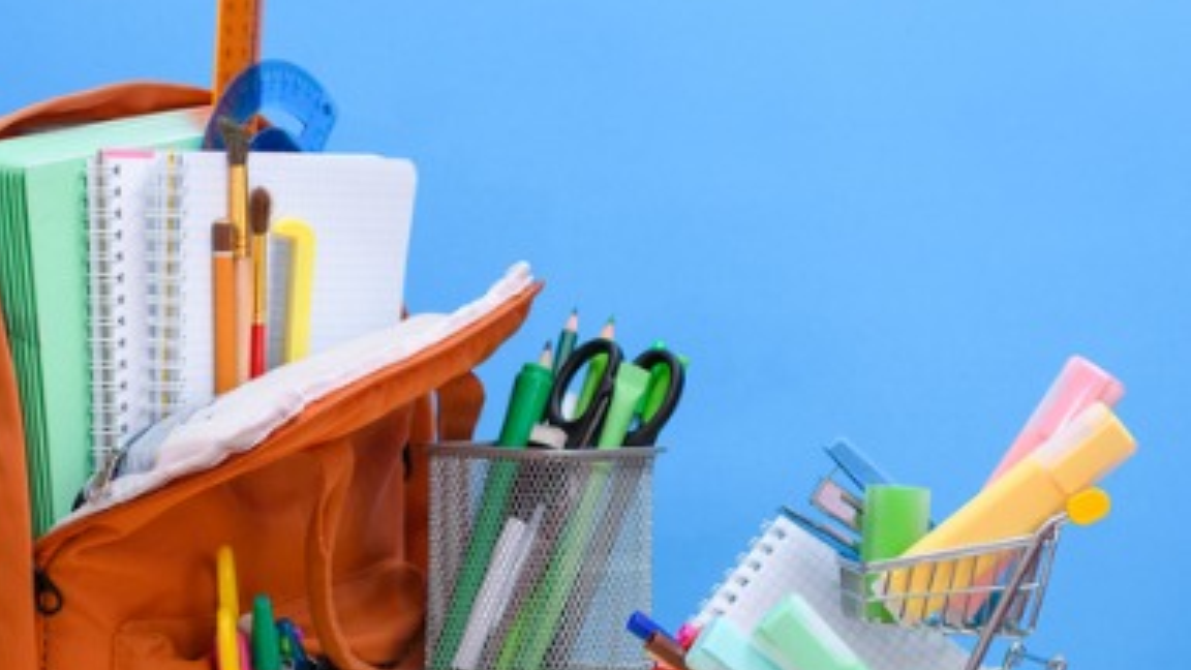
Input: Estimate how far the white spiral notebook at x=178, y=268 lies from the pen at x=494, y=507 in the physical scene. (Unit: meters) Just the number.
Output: 0.166
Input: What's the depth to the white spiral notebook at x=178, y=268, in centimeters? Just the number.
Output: 151.8
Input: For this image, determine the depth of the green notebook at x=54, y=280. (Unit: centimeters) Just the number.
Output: 149.6
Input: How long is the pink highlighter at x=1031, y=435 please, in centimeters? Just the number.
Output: 11.9
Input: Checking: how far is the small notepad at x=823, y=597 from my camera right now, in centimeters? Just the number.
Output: 151.0
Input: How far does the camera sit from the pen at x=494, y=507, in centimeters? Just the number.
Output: 153.1
